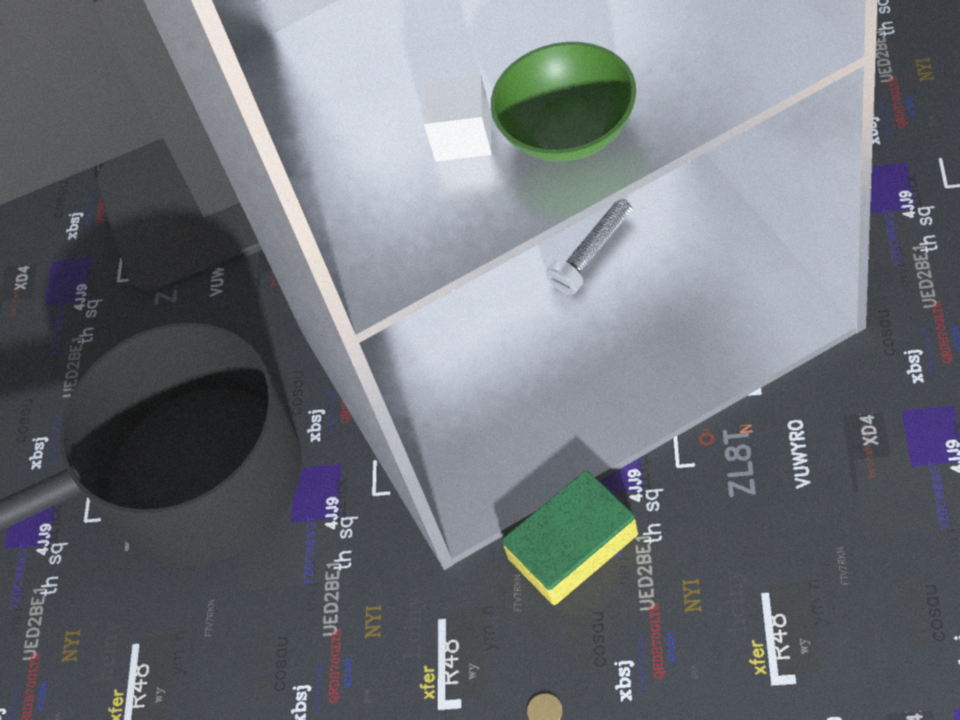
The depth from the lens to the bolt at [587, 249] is 1.37 m.
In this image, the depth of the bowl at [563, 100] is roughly 1.07 m.
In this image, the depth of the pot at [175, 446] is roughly 1.36 m.
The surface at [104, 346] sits 1.44 m from the camera.
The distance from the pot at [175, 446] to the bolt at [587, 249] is 0.38 m.
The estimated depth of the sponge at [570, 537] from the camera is 1.22 m.
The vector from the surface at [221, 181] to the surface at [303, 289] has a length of 0.40 m.
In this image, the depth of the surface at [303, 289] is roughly 1.09 m.
